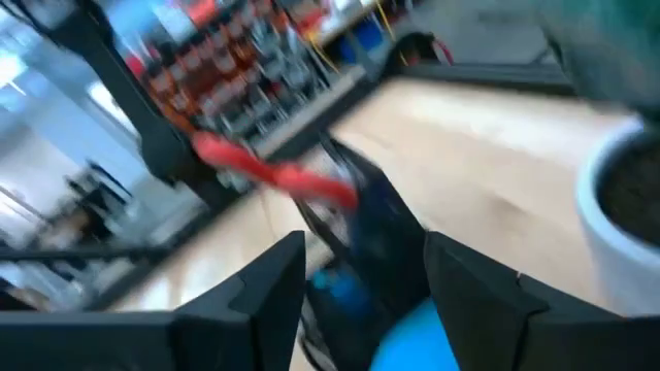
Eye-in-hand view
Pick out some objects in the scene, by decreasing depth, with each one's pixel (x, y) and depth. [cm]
red plastic object: [314, 19], 231.3 cm
blue round object: [420, 341], 19.3 cm
red plastic object: [213, 149], 14.9 cm
white plant pot: [628, 267], 12.2 cm

